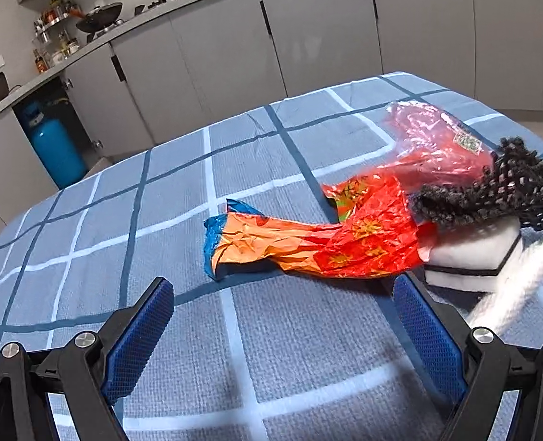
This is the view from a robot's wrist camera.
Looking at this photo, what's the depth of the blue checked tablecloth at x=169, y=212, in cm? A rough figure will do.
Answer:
32 cm
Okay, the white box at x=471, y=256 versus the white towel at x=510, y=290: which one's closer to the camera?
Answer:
The white towel
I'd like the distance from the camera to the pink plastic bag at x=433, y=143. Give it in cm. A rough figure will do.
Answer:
19 cm
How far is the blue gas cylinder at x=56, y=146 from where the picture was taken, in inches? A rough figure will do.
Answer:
55 in
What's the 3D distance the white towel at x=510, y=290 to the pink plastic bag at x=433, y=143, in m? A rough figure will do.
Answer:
0.12 m
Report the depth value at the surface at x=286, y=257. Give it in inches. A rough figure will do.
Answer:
9 in
